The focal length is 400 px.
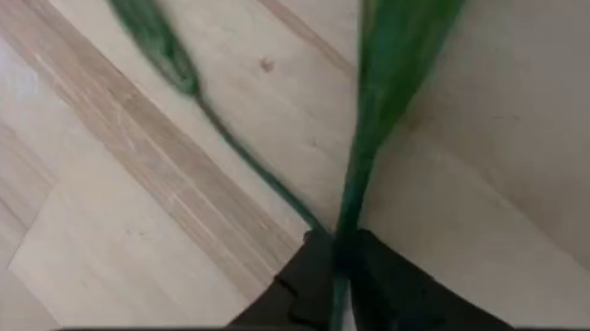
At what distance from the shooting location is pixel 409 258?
9.7 centimetres

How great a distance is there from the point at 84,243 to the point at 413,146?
99mm

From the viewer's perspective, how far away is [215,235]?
0.349ft

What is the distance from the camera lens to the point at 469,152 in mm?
91

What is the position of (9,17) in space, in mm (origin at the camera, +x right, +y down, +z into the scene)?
(-82, -43, 115)

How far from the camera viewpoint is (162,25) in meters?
0.105

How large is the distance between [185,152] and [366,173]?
48 millimetres

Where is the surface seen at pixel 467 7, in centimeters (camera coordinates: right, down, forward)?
(4.0, -3.6, 9.1)

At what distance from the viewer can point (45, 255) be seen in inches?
4.80

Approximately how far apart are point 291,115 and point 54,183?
0.246 feet

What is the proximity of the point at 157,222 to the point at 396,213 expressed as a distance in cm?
6.5

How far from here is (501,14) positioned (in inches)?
3.39

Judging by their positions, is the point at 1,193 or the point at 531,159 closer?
the point at 531,159

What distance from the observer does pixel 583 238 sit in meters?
0.086

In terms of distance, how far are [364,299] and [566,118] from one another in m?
0.059

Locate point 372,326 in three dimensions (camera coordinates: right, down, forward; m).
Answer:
(0.015, 0.031, 0.076)

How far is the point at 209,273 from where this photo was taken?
108 millimetres

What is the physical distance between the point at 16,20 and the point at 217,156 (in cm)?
7.2

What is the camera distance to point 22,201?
0.397ft
